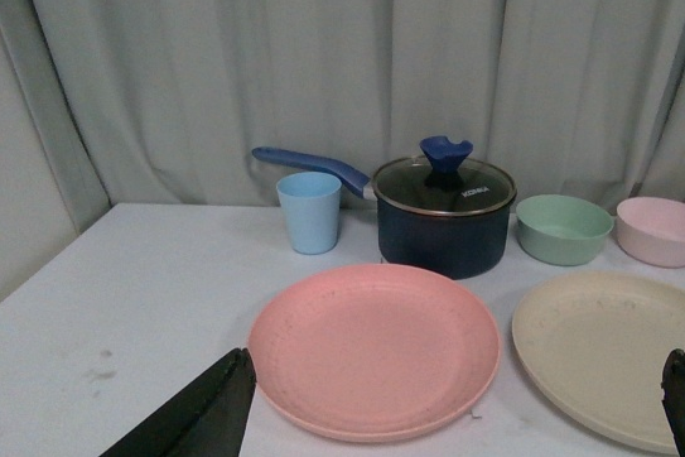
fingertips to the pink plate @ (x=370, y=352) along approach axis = 0.28 m
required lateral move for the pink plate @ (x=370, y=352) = left
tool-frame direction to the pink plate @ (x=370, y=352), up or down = down
